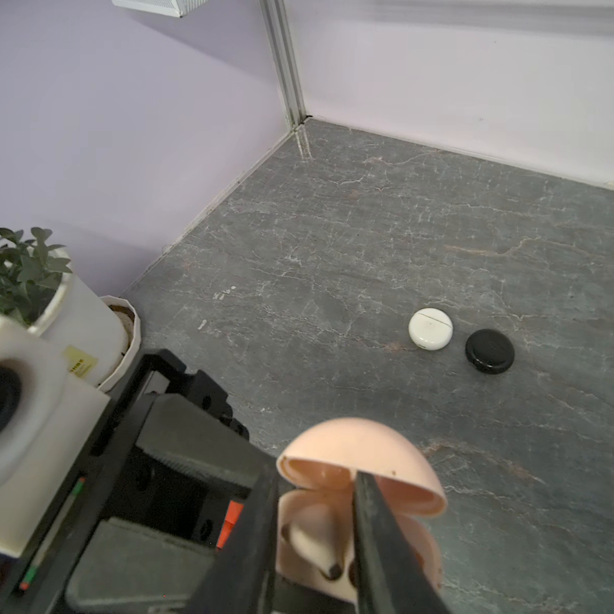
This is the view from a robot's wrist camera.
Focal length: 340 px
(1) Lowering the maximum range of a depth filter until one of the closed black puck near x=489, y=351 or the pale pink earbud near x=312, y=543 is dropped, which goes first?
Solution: the closed black puck
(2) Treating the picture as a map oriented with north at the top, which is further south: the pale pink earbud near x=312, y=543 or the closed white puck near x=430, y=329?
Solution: the pale pink earbud
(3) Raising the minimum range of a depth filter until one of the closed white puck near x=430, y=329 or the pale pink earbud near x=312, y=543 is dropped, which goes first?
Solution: the pale pink earbud
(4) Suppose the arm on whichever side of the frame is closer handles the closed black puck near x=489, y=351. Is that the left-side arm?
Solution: no
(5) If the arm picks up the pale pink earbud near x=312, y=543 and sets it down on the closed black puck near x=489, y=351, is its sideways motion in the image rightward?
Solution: yes
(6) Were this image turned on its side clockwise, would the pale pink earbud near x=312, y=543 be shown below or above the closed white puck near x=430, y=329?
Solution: above
